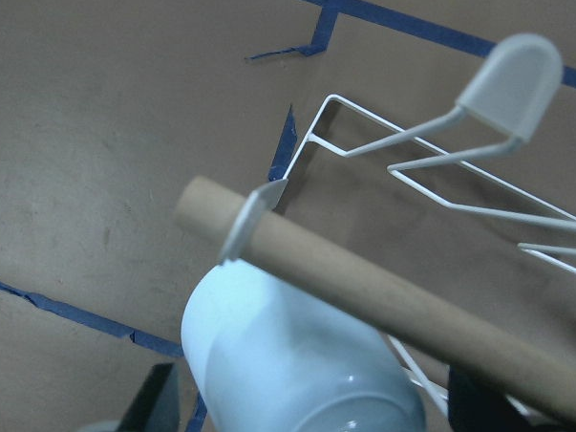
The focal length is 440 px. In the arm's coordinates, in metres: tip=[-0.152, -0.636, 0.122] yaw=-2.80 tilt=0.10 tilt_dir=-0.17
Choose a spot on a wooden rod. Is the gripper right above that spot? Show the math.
Wooden rod: at (372, 279)
Spot straight below the gripper: (311, 375)
Gap right in the image ~ 0.016 m
Gap up in the image ~ 0.044 m
Image right, in the arm's axes = (cos(yaw), sin(yaw)) = (cos(-2.80), sin(-2.80)) = (-0.942, -0.335)
Image up, in the arm's axes = (-sin(yaw), cos(yaw)) = (0.335, -0.942)
Move = gap right * image right + gap up * image up = 0.016 * (-0.942, -0.335) + 0.044 * (0.335, -0.942) = (0.000, -0.047) m
New position = tip + move = (-0.152, -0.636) + (0.000, -0.047) = (-0.152, -0.683) m
Length of the move = sqrt(0.000**2 + (-0.047)**2) = 0.047 m
Lined up (within 0.02 m)? 0.047 >= 0.02, so no
